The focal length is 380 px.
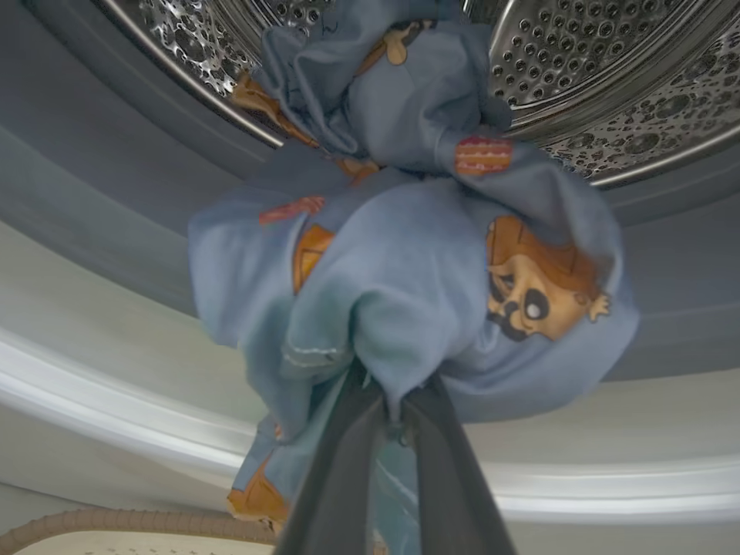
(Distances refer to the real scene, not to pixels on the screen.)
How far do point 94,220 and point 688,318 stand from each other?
0.505 feet

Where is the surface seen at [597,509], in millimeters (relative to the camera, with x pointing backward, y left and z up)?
(-150, -93, -96)

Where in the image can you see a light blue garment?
(416, 278)

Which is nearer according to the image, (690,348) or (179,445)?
(690,348)

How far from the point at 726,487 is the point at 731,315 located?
0.088 metres

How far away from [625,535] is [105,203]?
21.5 cm

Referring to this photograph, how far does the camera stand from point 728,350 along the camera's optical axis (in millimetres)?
94

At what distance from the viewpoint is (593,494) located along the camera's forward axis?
0.148 m

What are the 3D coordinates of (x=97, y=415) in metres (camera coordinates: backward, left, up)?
(-0.144, 0.103, -0.052)

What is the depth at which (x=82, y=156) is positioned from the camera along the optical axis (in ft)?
0.294

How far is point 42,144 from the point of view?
0.273 feet

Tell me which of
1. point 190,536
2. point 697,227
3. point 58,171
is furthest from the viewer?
point 190,536

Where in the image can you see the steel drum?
[601, 70]

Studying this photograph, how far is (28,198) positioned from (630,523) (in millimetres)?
227

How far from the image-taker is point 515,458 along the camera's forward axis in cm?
14.3

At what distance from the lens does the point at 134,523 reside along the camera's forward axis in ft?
0.667

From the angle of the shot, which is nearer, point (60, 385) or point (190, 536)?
point (60, 385)

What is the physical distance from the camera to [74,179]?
86 mm

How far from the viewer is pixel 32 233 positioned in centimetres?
9.1
